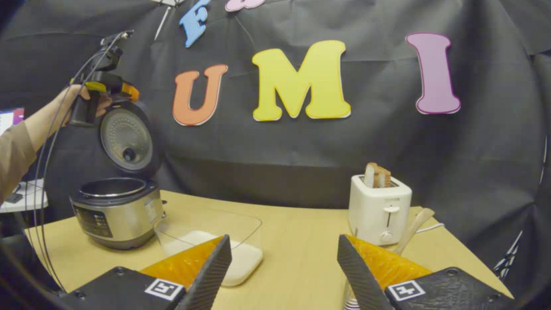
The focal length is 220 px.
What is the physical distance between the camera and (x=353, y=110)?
0.639 m

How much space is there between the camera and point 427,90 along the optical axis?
516mm

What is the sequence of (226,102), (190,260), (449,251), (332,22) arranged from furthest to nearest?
1. (226,102)
2. (332,22)
3. (449,251)
4. (190,260)

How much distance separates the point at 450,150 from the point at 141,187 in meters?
0.875

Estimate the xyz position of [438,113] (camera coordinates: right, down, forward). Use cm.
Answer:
(48.4, -14.5, 51.1)

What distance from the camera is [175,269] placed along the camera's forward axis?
91mm

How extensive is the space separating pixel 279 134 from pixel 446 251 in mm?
648

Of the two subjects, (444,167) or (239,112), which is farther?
(239,112)

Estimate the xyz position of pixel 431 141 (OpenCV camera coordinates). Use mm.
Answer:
(473, -51, 544)

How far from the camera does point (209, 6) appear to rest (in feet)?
3.087

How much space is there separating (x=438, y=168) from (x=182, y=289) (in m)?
0.726

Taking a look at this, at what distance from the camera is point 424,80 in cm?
51.5

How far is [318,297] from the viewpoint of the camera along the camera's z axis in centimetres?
28.0

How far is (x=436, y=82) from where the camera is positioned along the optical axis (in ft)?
1.632

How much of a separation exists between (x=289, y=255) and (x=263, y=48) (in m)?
0.810

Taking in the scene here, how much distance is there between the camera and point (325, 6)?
0.659 m

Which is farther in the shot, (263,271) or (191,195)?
(191,195)

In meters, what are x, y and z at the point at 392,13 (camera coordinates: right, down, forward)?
(0.412, -0.579, 0.542)

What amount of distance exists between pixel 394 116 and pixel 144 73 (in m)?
1.349

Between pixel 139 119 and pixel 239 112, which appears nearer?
pixel 139 119

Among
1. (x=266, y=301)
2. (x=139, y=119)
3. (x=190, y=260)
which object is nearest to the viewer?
(x=190, y=260)

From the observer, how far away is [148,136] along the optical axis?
499 millimetres

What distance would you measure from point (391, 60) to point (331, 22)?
0.941 ft
